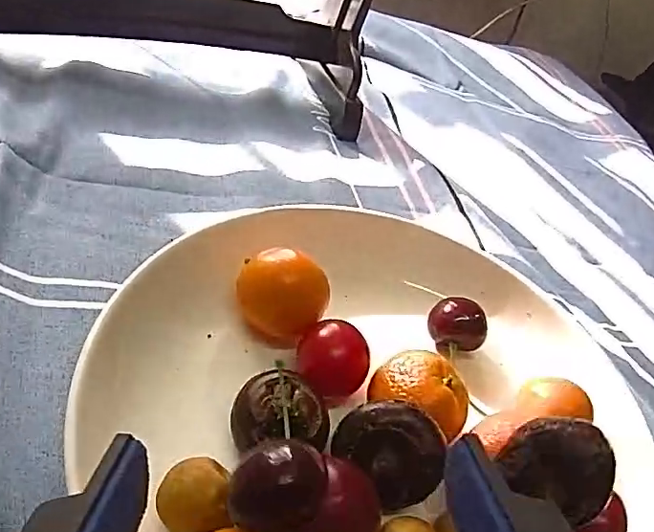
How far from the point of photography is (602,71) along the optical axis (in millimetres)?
1333

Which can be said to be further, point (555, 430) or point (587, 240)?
point (587, 240)

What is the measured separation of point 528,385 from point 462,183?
21.8 centimetres

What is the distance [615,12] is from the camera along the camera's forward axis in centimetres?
123.8

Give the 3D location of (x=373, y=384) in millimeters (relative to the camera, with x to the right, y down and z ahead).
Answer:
(19, 47, 231)

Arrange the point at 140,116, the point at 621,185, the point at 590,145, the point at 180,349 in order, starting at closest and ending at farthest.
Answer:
1. the point at 180,349
2. the point at 140,116
3. the point at 621,185
4. the point at 590,145

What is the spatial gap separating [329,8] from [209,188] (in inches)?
8.75

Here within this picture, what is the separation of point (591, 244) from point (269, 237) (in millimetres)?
299

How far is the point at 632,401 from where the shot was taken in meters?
0.262

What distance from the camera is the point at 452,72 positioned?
2.053 feet

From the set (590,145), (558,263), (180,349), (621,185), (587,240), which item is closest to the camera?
(180,349)

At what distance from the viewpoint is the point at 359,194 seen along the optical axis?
0.382 meters

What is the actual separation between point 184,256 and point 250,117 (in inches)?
7.83

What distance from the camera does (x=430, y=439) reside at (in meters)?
0.198

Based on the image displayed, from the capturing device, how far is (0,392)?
190mm

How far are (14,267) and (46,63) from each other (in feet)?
0.671

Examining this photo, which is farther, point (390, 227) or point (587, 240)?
point (587, 240)

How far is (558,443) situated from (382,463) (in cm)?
6.1

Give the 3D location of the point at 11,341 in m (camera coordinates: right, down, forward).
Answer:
(-0.127, 0.029, 0.212)

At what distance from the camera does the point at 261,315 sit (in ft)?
0.792

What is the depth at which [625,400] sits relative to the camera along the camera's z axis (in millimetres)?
263

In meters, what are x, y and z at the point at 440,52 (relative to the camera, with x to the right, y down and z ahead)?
(0.135, -0.253, 0.656)

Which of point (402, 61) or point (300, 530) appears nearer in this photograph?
point (300, 530)
